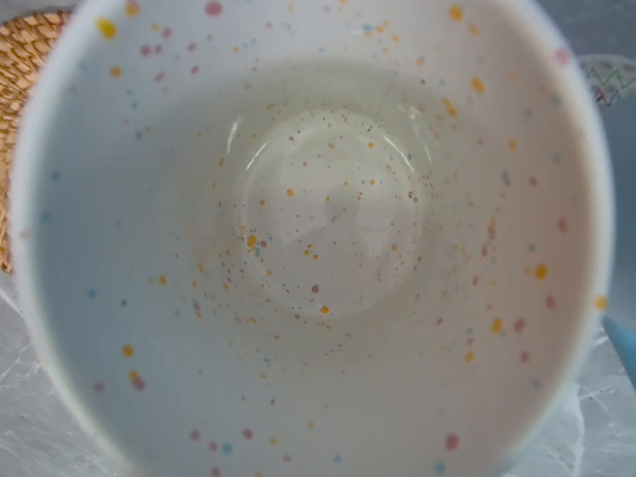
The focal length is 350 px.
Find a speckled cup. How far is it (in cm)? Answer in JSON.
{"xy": [313, 202], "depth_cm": 12.9}
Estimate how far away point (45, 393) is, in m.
0.158
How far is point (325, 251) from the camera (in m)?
0.130
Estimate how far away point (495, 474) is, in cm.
5.0
